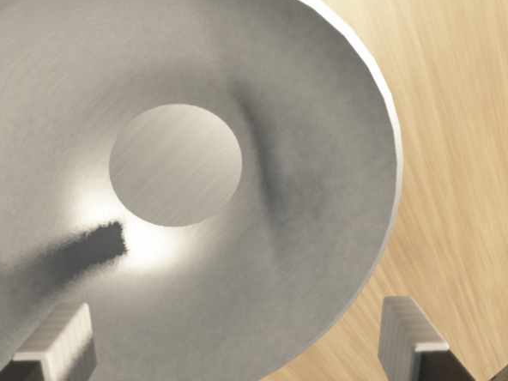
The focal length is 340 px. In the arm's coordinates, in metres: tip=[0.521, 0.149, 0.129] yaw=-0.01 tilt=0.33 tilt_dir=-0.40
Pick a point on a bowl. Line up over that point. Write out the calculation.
Bowl: pixel (181, 168)
Spot straight below the gripper: (185, 185)
Error right in the image ≈ -0.001 m
Error up in the image ≈ 0.010 m
Image right, in the arm's axes = (cos(yaw), sin(yaw)) = (cos(-0.01), sin(-0.01)) = (1.000, -0.010)
Image up, in the arm's axes = (-sin(yaw), cos(yaw)) = (0.010, 1.000)
Move = error right × image right + error up × image up = -0.001 × (1.000, -0.010) + 0.010 × (0.010, 1.000) = (-0.001, 0.010) m
New position = tip + move = (0.521, 0.149) + (-0.001, 0.010) = (0.520, 0.159) m
Distance to move = √((-0.001)² + 0.010²) = 0.010 m
Lined up already (within 0.02 m)? 0.010 < 0.02, so yes
